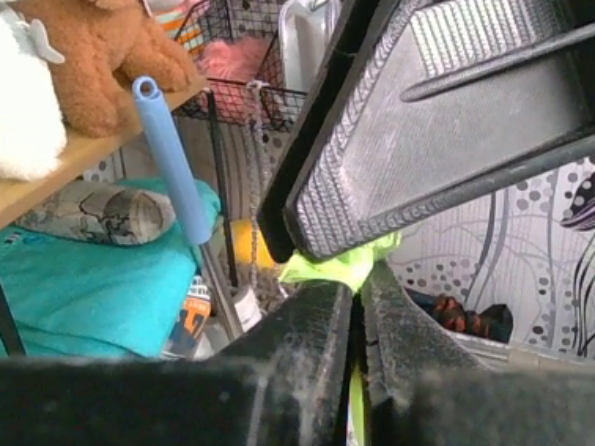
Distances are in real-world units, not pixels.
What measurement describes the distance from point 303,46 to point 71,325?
331mm

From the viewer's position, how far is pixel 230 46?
73.0cm

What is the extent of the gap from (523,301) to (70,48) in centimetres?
64.8

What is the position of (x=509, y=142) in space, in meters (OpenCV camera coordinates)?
(0.042, -0.016, 0.117)

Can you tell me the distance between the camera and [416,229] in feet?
2.80

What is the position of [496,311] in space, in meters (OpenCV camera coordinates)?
(0.284, 0.125, 0.857)

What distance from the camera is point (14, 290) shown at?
521 millimetres

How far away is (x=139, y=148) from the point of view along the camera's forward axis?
32.34 inches

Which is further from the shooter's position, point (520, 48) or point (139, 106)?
point (139, 106)

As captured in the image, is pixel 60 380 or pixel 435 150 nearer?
pixel 60 380

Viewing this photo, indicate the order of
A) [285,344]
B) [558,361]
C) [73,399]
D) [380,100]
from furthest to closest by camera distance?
[558,361] → [380,100] → [285,344] → [73,399]

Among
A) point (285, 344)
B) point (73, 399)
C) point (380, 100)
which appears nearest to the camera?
point (73, 399)

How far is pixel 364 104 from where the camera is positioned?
0.11 m

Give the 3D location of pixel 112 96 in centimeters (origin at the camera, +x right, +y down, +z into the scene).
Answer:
(-15.0, -10.4, 51.3)

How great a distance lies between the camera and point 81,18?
495mm

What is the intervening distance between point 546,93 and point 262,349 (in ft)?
0.25

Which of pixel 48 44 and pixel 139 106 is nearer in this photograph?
pixel 48 44

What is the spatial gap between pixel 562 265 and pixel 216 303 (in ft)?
1.51

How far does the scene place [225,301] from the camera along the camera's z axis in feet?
1.96

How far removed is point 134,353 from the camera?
49.8 centimetres

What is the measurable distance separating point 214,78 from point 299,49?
3.72 inches

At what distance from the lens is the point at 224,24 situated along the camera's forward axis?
777 mm

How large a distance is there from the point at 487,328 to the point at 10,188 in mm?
643
